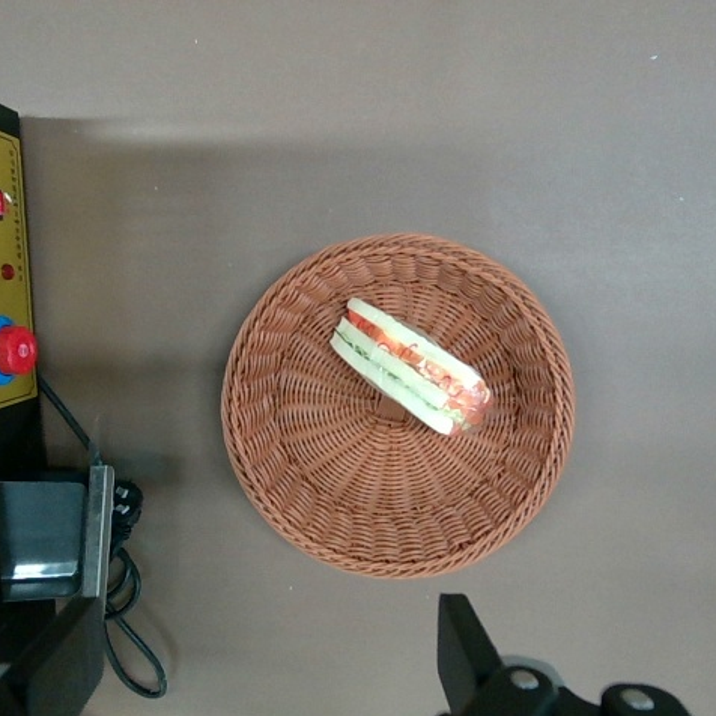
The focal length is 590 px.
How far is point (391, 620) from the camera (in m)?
0.570
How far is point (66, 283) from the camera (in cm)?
54.0
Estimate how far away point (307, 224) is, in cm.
52.2
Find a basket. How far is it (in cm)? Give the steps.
Position in the image: (379, 495)
Edges: (221, 406), (572, 406)
Size in the image = 572 - 221 = 351 px
Physical size ~ 29.1 cm
Distance = focal length * physical size / size in the image = 590 * 29.1 / 351 = 48.9 cm
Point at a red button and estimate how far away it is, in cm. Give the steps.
Position in the image: (14, 345)
Edges: (15, 327), (15, 373)
Size in the image = 373 - 327 = 46 px
Physical size ~ 3.9 cm
Distance = focal length * physical size / size in the image = 590 * 3.9 / 46 = 50.0 cm
